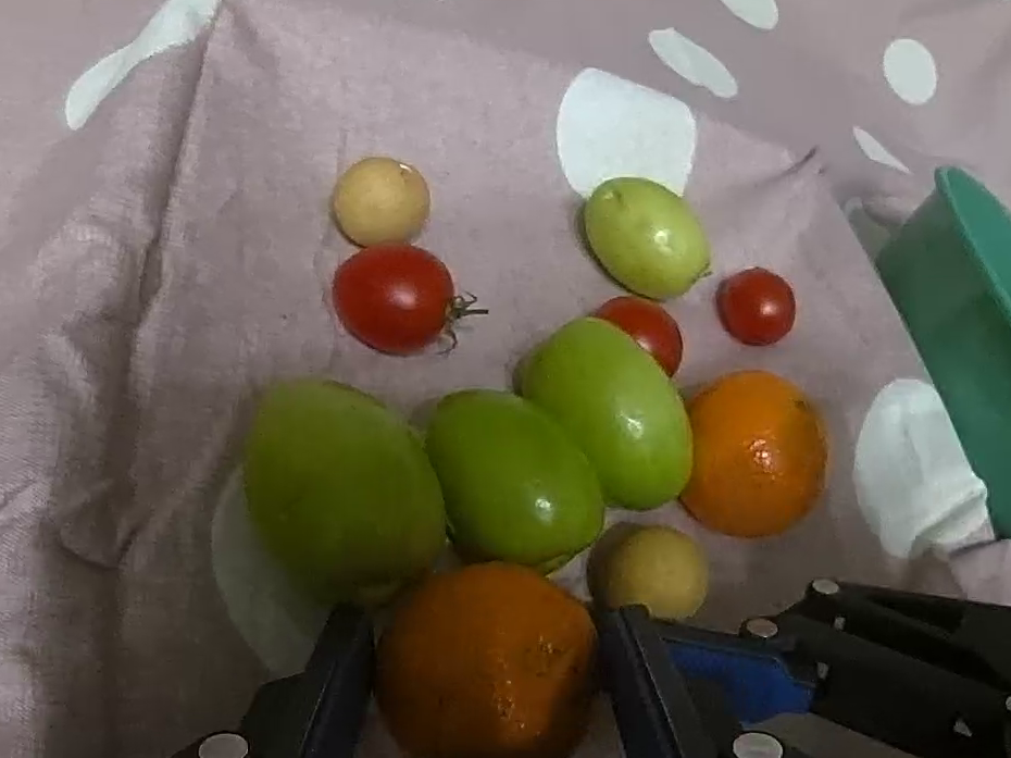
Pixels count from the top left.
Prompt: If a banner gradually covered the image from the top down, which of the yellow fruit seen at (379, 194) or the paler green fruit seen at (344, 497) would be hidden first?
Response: The yellow fruit

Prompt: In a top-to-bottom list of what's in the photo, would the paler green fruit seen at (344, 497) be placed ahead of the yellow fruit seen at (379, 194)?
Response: No

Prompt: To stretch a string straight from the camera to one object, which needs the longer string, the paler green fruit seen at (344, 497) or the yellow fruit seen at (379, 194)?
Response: The yellow fruit

